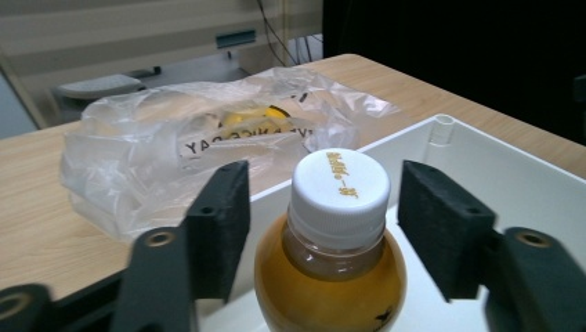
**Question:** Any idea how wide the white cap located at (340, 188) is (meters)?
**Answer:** 0.023 meters

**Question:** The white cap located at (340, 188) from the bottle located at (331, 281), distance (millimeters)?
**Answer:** Close to 26 millimeters.

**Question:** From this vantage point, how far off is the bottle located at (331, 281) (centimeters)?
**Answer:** It's about 8.0 centimeters away.

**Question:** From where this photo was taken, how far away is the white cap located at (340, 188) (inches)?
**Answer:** It's roughly 2.9 inches from the lens.

